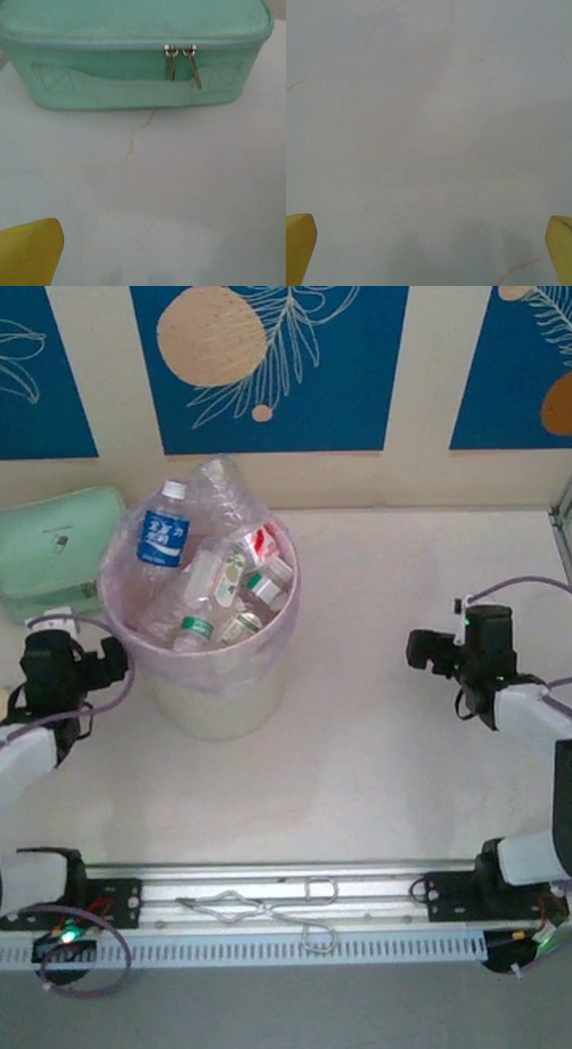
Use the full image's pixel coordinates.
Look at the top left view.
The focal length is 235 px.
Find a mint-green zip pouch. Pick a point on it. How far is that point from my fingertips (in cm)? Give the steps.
Where the fingertips would meet: at (179, 229), depth ≈ 9.4 cm
Mint-green zip pouch: at (128, 54), depth ≈ 19.3 cm
Forward = object depth - fingertip depth = 19.3 - 9.4 = 9.9 cm
Right of the fingertips ≈ -4.0 cm
Down from the fingertips ≈ -10.8 cm
Distance = √(forward² + right² + down²) = √(9.9² + (-4.0)² + (-10.8)²) = 15.2 cm
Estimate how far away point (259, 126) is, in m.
0.261
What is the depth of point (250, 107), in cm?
27.5
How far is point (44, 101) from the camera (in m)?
0.237
